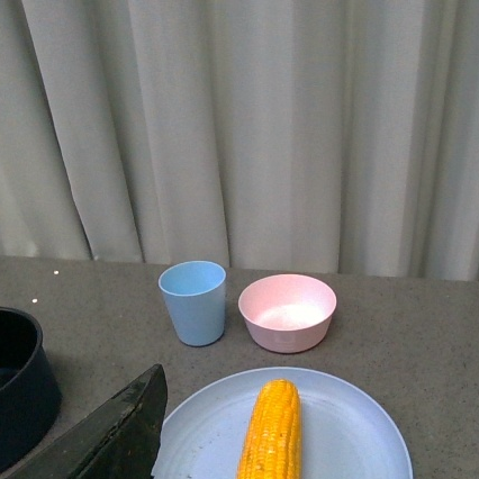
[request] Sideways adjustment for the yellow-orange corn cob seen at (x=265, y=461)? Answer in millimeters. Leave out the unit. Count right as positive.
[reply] -39
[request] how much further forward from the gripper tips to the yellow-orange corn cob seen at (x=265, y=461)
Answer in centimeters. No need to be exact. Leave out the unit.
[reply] 15
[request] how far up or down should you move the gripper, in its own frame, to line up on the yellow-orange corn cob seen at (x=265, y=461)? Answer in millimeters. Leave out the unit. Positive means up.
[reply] -228
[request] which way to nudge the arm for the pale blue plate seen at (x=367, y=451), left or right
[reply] right
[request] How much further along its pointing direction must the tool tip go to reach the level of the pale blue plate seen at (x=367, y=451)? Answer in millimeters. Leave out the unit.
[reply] 195
